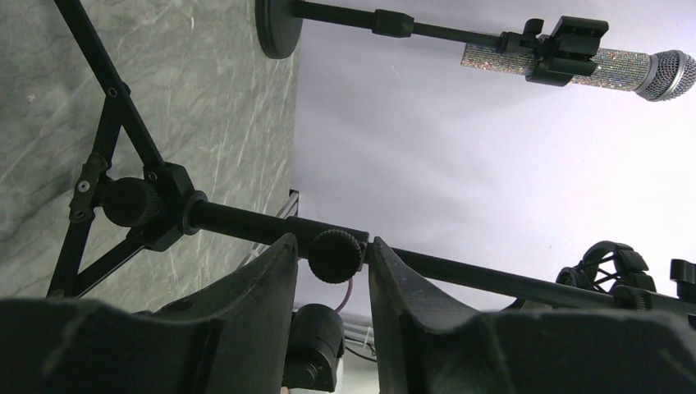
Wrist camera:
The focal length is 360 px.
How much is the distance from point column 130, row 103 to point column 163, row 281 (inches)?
7.1 in
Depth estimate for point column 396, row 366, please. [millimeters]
70 mm
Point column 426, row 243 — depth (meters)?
0.649 m
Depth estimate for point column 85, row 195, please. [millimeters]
163 mm
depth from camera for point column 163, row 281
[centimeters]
28.9 cm
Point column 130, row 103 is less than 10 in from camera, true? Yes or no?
Yes
